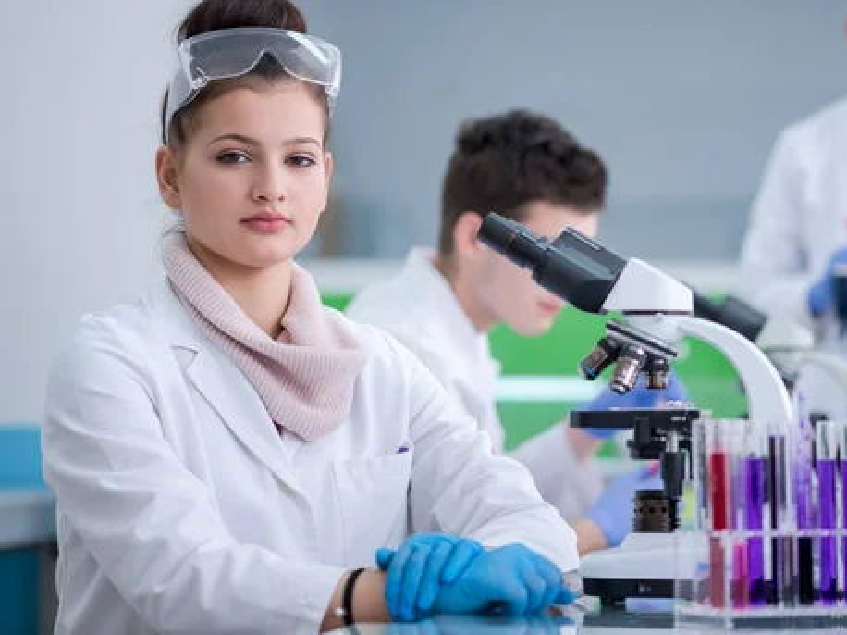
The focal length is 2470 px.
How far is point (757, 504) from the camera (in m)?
1.92
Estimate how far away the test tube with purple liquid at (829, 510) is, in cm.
193.1
